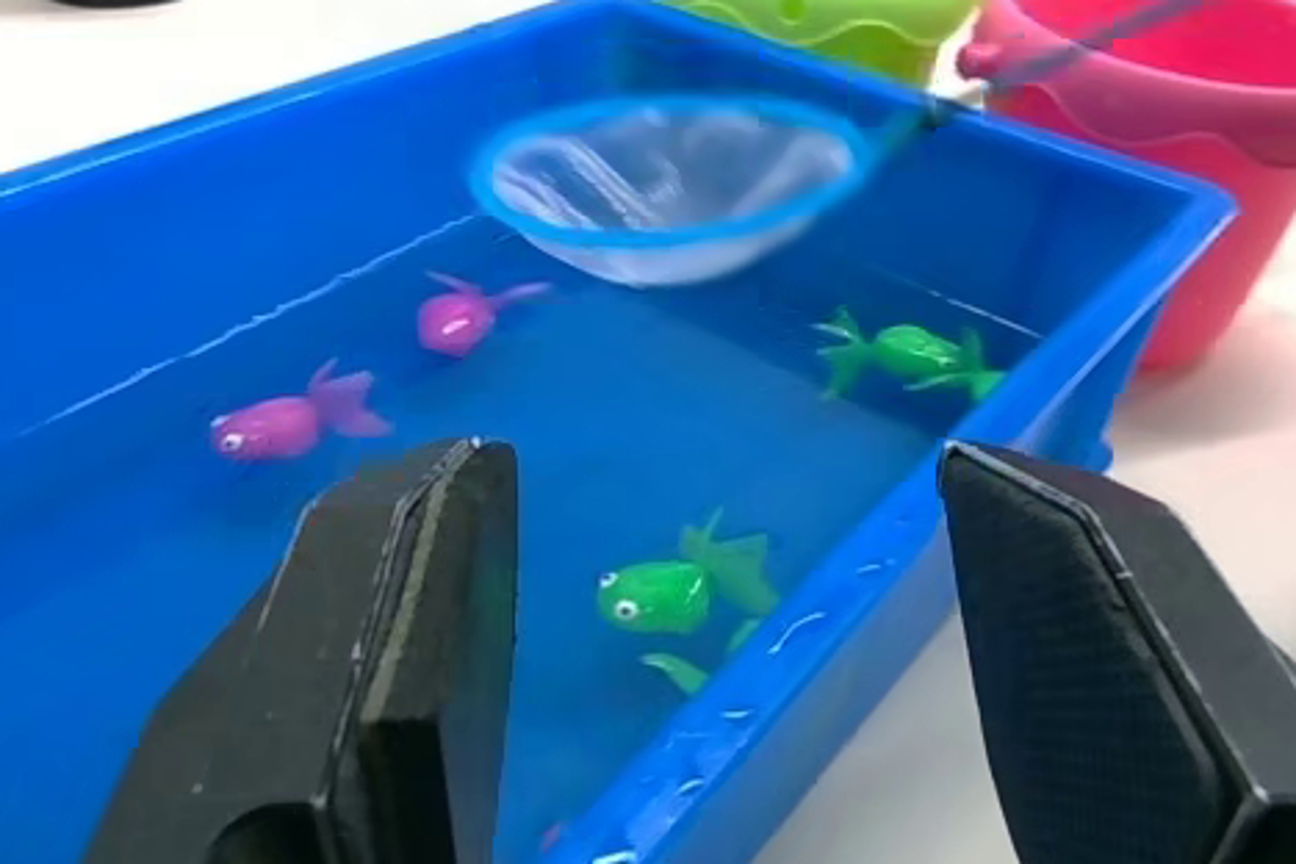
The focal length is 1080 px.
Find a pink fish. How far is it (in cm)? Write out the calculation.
Pixel: (286, 427)
Edges: (212, 434), (367, 395)
Size in the image = sqrt((367 - 212)^2 + (434 - 395)^2) = 160 px
Actual size ≈ 3.7 cm
Distance from the camera = focal length * actual size / size in the image = 1080 * 3.7 / 160 = 25.0 cm
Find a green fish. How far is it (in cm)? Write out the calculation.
Pixel: (920, 358)
Edges: (820, 354), (983, 357)
Size in the image = sqrt((983 - 820)^2 + (357 - 354)^2) = 163 px
Actual size ≈ 4.4 cm
Distance from the camera = focal length * actual size / size in the image = 1080 * 4.4 / 163 = 29.2 cm
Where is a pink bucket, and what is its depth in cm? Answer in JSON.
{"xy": [1239, 95], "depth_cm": 27.1}
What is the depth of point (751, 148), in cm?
29.4
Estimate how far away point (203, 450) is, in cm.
24.6
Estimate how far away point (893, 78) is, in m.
0.326
